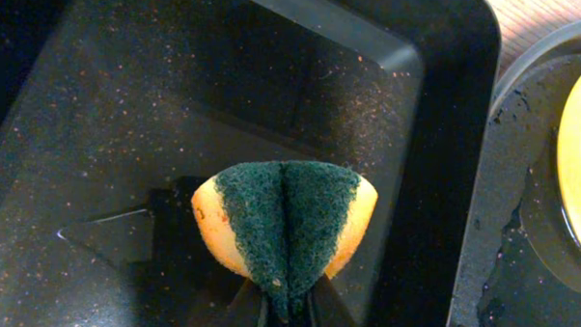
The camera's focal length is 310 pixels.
Is the rectangular black tray at x=120, y=119 out past 0.21 metres from the camera? Reply YES or NO. NO
Is the surface at x=212, y=43 out past 0.06 metres from the camera? Reply YES or NO. YES
Is the surface at x=281, y=183 out past 0.21 metres from the camera? Reply YES or NO. NO
Is the surface at x=97, y=168 out past 0.2 metres from the camera? Reply YES or NO. NO
Is the surface at x=104, y=241 out past 0.07 metres from the camera? Reply YES or NO. YES
Is the surface at x=318, y=80 out past 0.3 metres from the camera? Reply YES or NO. NO
